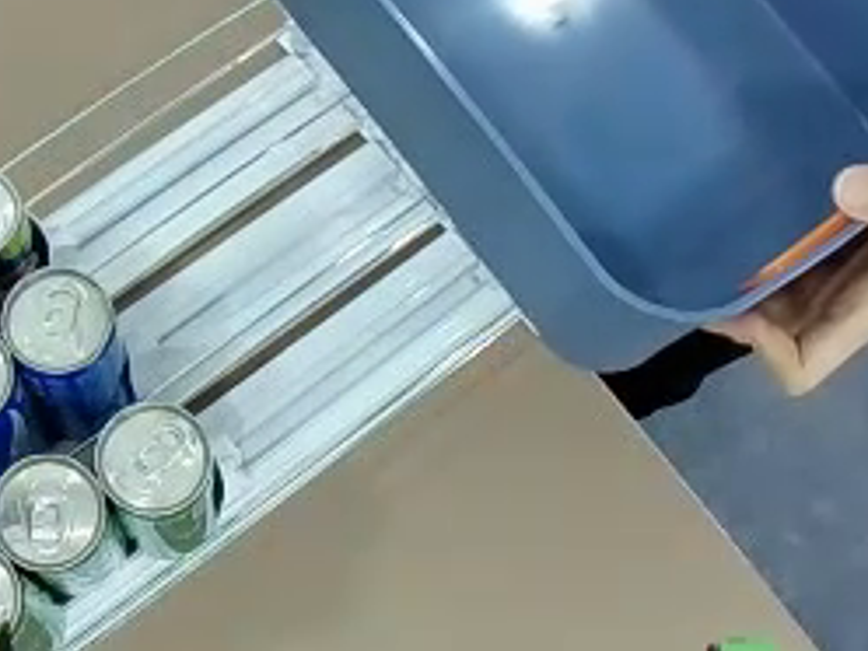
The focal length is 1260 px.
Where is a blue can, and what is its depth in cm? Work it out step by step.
Position in the image: (64, 341)
Endpoints: (23, 373), (116, 332)
Size in the image = sqrt((116 - 23)**2 + (373 - 332)**2) = 102 px
Actual size ~ 4.7 cm
Distance from the camera = focal length * actual size / size in the image = 1260 * 4.7 / 102 = 58.1 cm
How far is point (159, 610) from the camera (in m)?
0.661
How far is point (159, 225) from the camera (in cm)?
73.0
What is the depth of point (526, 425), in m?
0.708
